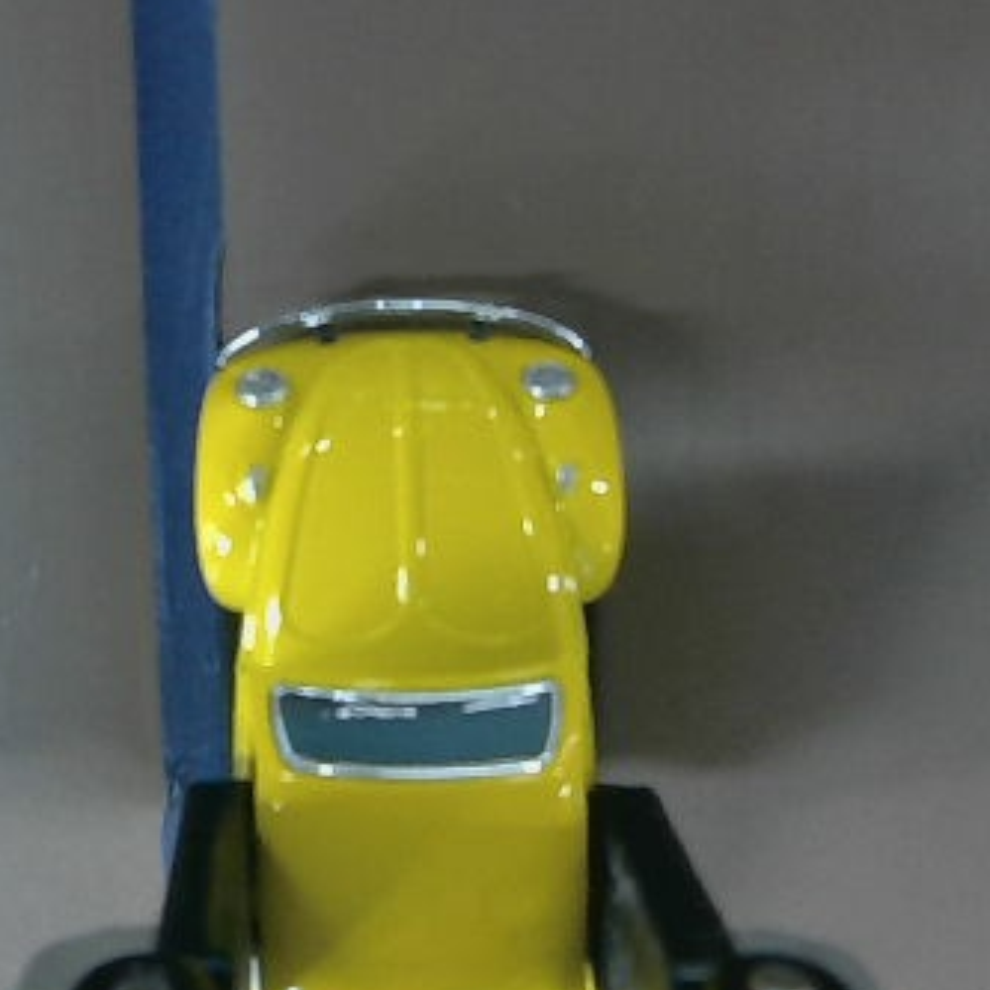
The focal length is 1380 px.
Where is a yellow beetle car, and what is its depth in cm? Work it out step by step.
Position in the image: (411, 503)
Edges: (236, 691), (587, 691)
Size in the image = 587 − 236 = 351 px
Actual size ≈ 3.5 cm
Depth = focal length × actual size ÷ size in the image = 1380 × 3.5 ÷ 351 = 13.8 cm
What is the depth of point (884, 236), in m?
0.166
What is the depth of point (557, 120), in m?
0.165
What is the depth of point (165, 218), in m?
0.169
